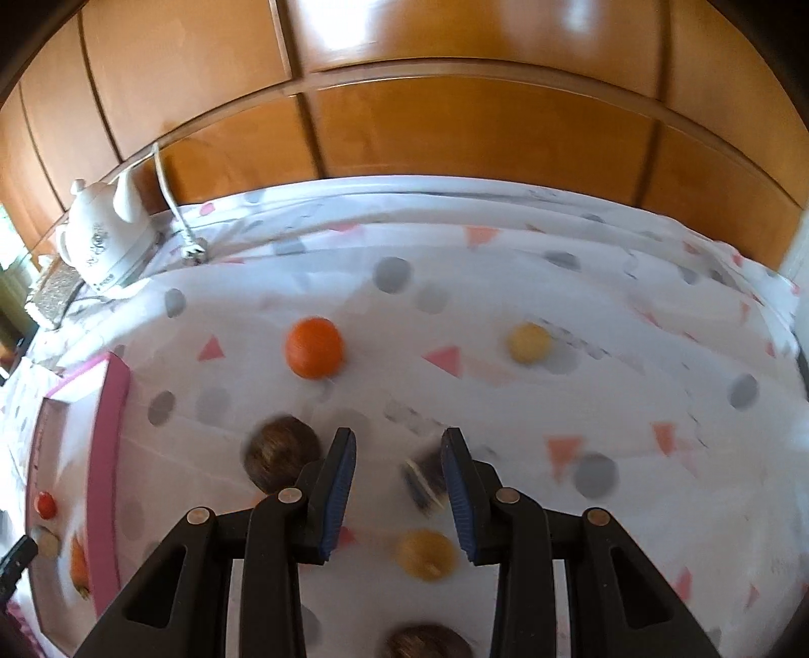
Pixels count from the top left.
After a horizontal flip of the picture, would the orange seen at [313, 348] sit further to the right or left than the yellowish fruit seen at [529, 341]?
right
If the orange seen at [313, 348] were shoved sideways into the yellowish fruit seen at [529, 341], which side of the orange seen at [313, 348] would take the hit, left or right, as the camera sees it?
right
